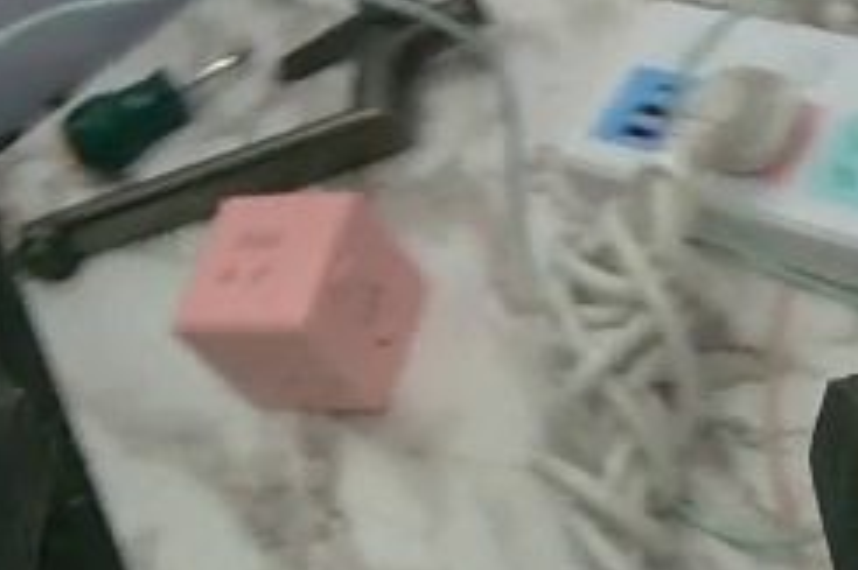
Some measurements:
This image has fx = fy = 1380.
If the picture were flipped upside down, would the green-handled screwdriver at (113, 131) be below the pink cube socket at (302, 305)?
Yes
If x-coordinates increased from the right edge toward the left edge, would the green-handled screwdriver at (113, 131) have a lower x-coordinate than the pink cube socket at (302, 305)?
No
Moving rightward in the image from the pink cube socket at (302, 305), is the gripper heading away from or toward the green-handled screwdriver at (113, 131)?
Away from
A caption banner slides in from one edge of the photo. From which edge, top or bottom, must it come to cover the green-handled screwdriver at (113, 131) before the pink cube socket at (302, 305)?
Top
